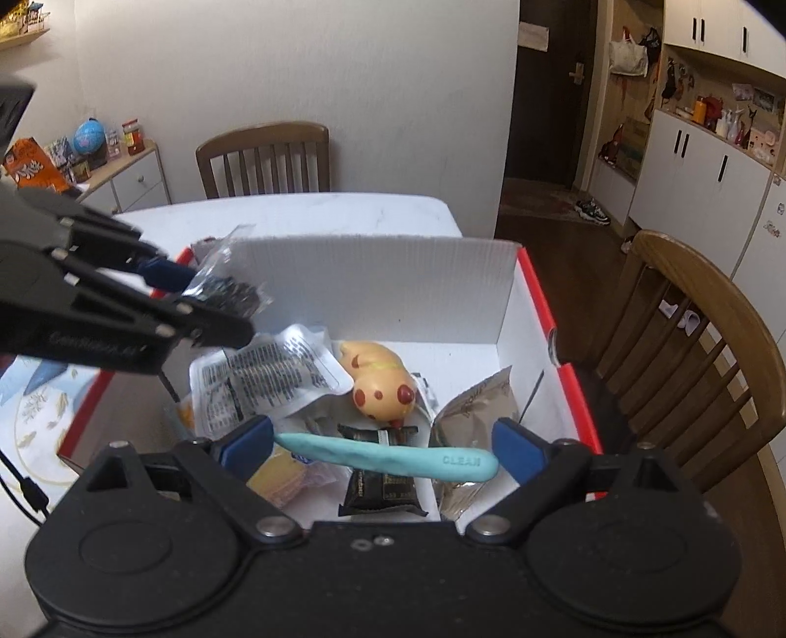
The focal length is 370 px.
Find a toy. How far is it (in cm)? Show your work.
Pixel: (383, 393)
Edges: (352, 391), (407, 372)
Apparent size = sqrt((407 - 352)^2 + (391 - 372)^2) = 58 px
Real size: about 4.0 cm
Distance = focal length * real size / apparent size = 370 * 4.0 / 58 = 25.5 cm
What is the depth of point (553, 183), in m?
2.665
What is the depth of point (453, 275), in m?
0.289
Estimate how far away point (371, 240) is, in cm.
27.4
